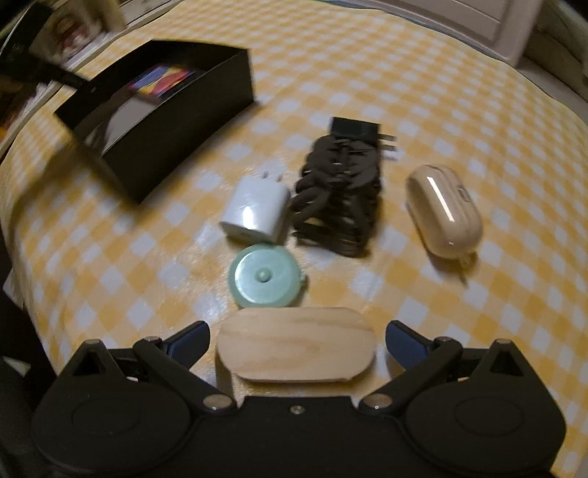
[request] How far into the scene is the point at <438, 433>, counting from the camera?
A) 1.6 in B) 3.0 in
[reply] A) 1.6 in
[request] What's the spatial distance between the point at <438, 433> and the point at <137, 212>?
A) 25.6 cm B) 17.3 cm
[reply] A) 25.6 cm
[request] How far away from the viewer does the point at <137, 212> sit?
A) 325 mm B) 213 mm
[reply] B) 213 mm
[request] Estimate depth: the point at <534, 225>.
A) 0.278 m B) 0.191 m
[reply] B) 0.191 m
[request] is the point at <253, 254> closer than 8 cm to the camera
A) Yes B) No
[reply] B) No
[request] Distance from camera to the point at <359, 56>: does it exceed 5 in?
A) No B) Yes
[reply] B) Yes
